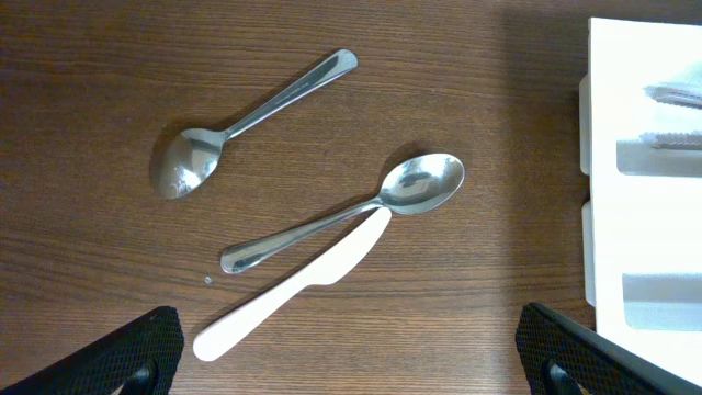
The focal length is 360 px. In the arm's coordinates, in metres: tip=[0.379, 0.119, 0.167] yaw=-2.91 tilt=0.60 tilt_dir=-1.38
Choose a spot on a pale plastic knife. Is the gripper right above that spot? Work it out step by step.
Pale plastic knife: pixel (225, 333)
Where the gripper would land: (344, 275)
Error right in the image ≈ -0.087 m
Error up in the image ≈ -0.043 m
Image right, in the arm's axes = (cos(yaw), sin(yaw)) = (cos(-2.91), sin(-2.91)) = (-0.973, -0.230)
Image up, in the arm's axes = (-sin(yaw), cos(yaw)) = (0.230, -0.973)
Move = error right × image right + error up × image up = -0.087 × (-0.973, -0.230) + (-0.043) × (0.230, -0.973) = (0.075, 0.062) m
New position = tip + move = (0.379, 0.119) + (0.075, 0.062) = (0.454, 0.181) m
Distance to move = √(0.075² + 0.062²) = 0.097 m
Lined up (within 0.02 m)? 0.097 ≥ 0.02, so no
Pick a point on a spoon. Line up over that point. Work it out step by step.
Spoon: pixel (425, 179)
Where the gripper would land: (344, 275)
Error right in the image ≈ 0.062 m
Error up in the image ≈ 0.075 m
Image right, in the arm's axes = (cos(yaw), sin(yaw)) = (cos(-2.91), sin(-2.91)) = (-0.973, -0.230)
Image up, in the arm's axes = (-sin(yaw), cos(yaw)) = (0.230, -0.973)
Move = error right × image right + error up × image up = 0.062 × (-0.973, -0.230) + 0.075 × (0.230, -0.973) = (-0.043, -0.087) m
New position = tip + move = (0.379, 0.119) + (-0.043, -0.087) = (0.336, 0.032) m
Distance to move = √((-0.043)² + (-0.087)²) = 0.097 m
Lined up to begin with (within 0.02 m)? 0.097 ≥ 0.02, so no
